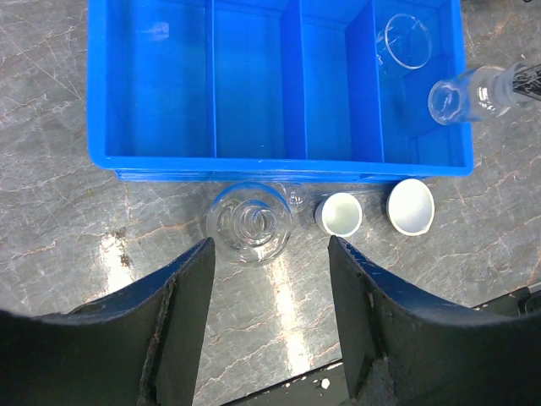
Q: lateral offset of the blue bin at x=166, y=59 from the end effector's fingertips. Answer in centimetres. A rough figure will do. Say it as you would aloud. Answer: Left eleven centimetres
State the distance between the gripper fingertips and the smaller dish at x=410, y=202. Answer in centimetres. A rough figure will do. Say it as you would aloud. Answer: Twenty-nine centimetres
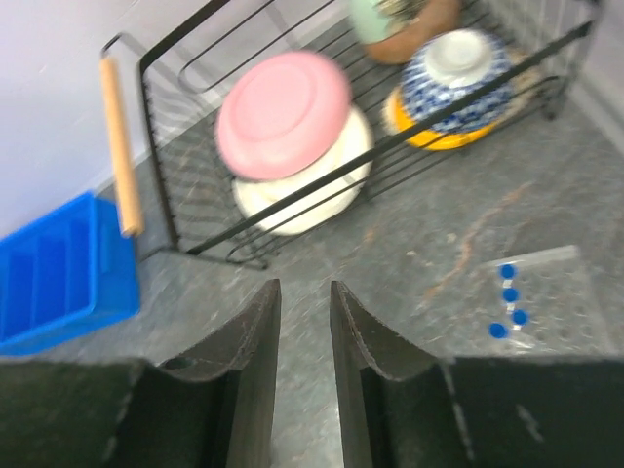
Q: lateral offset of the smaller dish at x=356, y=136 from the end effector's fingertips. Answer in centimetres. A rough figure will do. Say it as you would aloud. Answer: Right six centimetres
